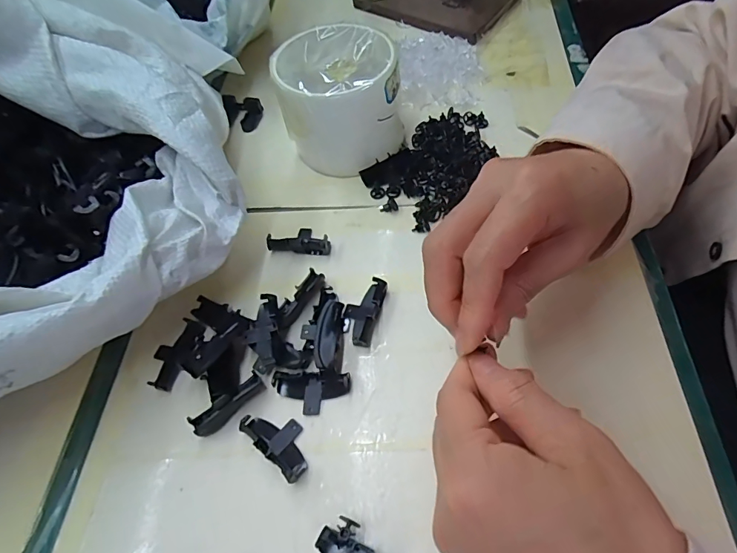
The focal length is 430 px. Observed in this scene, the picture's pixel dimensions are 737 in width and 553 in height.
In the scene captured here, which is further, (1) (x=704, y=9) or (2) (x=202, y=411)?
(1) (x=704, y=9)

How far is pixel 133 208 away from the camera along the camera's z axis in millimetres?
243

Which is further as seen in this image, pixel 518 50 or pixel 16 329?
pixel 518 50

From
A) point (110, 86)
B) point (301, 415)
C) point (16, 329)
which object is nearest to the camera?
point (16, 329)

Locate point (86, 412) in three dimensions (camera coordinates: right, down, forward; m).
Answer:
(-0.158, 0.076, 0.260)

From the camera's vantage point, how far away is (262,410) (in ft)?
0.802

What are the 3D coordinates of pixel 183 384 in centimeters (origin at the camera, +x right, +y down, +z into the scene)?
(-10.4, 6.1, 25.6)

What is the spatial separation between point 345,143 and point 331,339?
144 mm

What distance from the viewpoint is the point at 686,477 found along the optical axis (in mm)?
199

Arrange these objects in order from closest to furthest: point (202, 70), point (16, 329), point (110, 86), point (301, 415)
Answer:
point (16, 329)
point (301, 415)
point (110, 86)
point (202, 70)

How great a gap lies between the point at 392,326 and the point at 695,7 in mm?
312

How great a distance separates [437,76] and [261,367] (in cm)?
28.3

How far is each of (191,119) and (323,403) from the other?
0.182 meters

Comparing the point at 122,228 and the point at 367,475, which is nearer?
the point at 367,475

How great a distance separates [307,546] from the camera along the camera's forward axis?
0.681ft

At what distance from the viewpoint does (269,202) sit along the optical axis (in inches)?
12.80

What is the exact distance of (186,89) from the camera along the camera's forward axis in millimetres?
290

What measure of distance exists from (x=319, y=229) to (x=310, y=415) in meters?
0.129

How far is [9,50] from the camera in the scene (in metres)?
0.266

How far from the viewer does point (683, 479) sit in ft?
0.655

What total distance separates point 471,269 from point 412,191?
14.9 centimetres

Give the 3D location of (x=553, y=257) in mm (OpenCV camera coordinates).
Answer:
(86, -9, 189)

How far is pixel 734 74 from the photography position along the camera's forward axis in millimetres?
246
